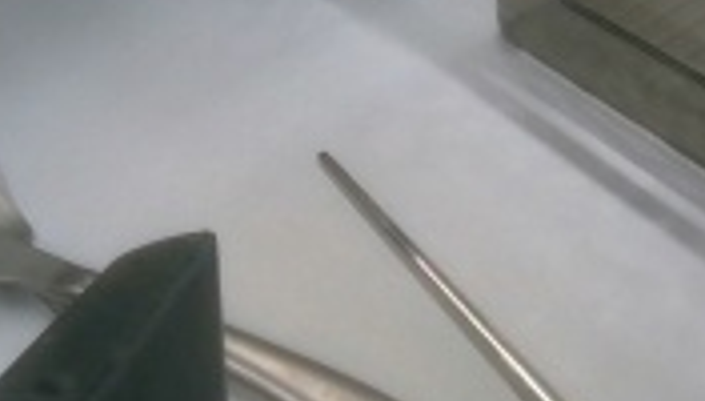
How far is pixel (26, 34) from where the picture was taken?
A. 0.354 m
B. 0.187 m
A. 0.354 m
What distance separates pixel (78, 238) from the camera?
A. 0.270 m
B. 0.400 m
C. 0.593 m
D. 0.182 m
A. 0.270 m
How far apart are pixel (638, 50) and pixel (82, 118) in real space, point to point?
A. 0.188 m
B. 0.133 m
A. 0.188 m
Figure out the depth difference between pixel (82, 118) and the closer pixel (638, 50)
A. 0.073 m
B. 0.132 m
C. 0.022 m
D. 0.040 m
A. 0.073 m
